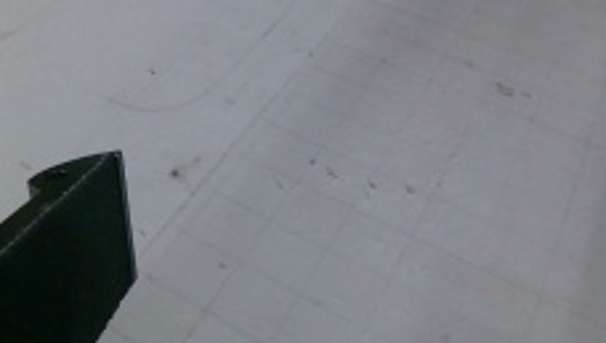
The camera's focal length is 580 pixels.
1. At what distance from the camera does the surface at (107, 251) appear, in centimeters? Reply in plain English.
Seen from the camera, the surface at (107, 251) lies at a depth of 9.0 cm.
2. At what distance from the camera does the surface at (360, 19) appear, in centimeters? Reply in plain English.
Seen from the camera, the surface at (360, 19) lies at a depth of 28.1 cm.
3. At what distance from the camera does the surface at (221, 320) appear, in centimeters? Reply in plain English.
Seen from the camera, the surface at (221, 320) lies at a depth of 18.7 cm.
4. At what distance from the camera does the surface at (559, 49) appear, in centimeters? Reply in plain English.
Seen from the camera, the surface at (559, 49) lies at a depth of 27.1 cm.
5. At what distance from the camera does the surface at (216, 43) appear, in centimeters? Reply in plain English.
Seen from the camera, the surface at (216, 43) lies at a depth of 26.7 cm.
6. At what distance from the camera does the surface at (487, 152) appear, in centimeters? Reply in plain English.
Seen from the camera, the surface at (487, 152) lies at a depth of 23.1 cm.
